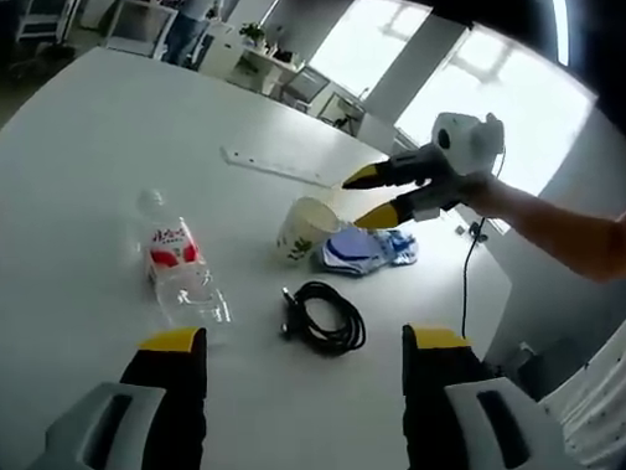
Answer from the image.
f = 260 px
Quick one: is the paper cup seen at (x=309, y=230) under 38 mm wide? No.
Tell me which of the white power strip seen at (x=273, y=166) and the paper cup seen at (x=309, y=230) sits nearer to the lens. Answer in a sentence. The paper cup sits closer.
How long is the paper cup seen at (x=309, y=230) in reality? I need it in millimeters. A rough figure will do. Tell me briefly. 93 mm or so.
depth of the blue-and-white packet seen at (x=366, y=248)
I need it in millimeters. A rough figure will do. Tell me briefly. Approximately 497 mm.
